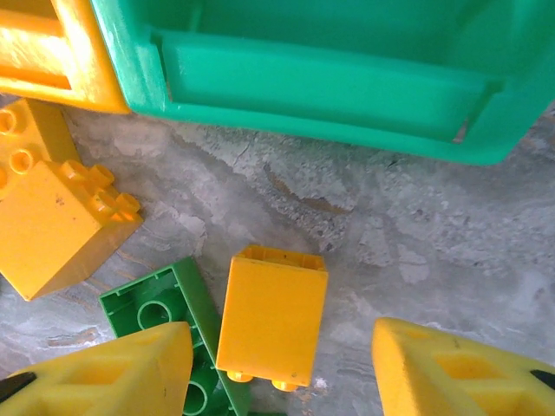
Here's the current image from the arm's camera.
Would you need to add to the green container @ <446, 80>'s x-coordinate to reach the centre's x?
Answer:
No.
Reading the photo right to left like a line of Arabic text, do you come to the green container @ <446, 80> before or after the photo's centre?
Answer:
Before.
